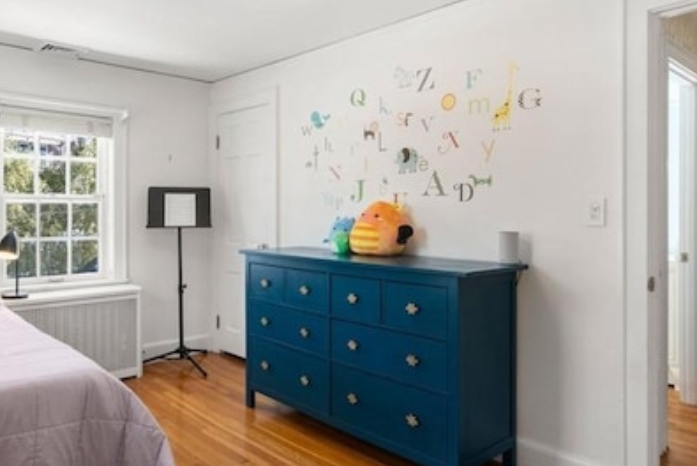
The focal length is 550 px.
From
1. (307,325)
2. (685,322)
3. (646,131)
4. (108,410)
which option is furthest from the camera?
(685,322)

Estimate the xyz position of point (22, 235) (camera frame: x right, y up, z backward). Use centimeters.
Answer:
(-228, -2, -366)

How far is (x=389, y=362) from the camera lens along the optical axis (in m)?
2.59

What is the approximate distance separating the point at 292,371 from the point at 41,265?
81.0 inches

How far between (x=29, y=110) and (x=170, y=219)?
3.98ft

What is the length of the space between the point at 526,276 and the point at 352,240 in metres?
0.94

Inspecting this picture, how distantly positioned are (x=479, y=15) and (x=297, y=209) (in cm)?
172

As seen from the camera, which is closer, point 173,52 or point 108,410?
point 108,410

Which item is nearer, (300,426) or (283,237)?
(300,426)

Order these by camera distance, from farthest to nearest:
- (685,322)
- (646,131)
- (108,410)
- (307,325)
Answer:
(685,322)
(307,325)
(646,131)
(108,410)

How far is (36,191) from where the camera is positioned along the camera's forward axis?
371 cm

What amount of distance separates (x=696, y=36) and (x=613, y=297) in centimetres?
194

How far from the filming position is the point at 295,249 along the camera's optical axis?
3.54 metres

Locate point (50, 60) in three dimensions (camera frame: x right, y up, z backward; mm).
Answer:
(-2062, 1187, -3639)

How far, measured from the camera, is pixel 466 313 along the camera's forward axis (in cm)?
237

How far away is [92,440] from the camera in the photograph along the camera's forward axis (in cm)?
183

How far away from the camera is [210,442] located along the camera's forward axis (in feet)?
9.35

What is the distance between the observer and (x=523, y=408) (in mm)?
2678

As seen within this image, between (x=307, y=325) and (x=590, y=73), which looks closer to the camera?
(x=590, y=73)

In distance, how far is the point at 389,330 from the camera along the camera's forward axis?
2.58 m

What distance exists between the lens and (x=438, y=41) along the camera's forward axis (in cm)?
295

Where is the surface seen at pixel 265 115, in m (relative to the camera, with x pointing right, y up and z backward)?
(-0.63, 0.88, -4.07)

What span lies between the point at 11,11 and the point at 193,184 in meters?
1.92
